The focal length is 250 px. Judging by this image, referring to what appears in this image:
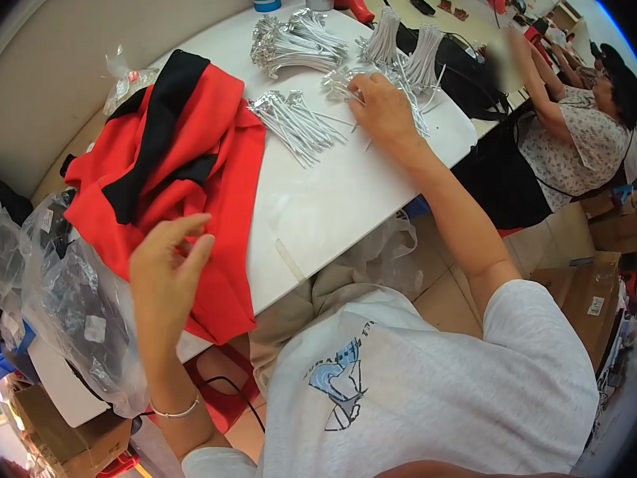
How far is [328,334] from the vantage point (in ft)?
1.329

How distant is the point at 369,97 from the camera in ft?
0.855

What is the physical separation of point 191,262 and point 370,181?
0.246 m

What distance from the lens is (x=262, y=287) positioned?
0.307 meters

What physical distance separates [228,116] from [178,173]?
10.3 centimetres

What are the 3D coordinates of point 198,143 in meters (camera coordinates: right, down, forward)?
(-0.149, -0.121, 0.263)

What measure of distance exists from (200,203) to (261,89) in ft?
0.694

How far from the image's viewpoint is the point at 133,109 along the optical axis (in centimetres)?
28.5

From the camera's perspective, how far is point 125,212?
22.6 centimetres

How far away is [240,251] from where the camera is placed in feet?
0.959

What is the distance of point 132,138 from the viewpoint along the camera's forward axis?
272mm

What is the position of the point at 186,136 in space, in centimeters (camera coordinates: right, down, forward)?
(-16.3, -12.9, 25.5)

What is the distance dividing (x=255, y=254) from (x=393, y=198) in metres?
0.199

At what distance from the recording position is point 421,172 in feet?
0.927

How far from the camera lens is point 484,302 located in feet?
0.829

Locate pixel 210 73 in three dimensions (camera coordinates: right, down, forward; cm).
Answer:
(-14.2, -22.5, 25.1)
